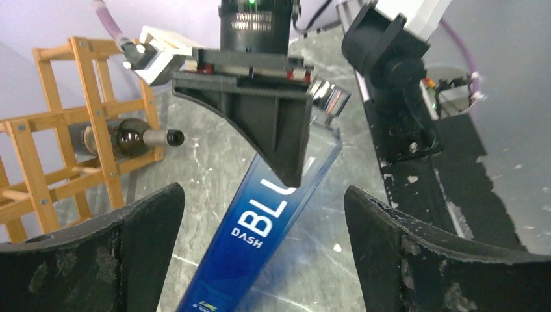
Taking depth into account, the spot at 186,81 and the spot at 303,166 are 112 millimeters apart.
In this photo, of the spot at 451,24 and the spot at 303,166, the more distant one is the spot at 451,24.
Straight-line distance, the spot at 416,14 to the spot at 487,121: 177 millimeters.
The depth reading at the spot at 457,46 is 420 millimeters.
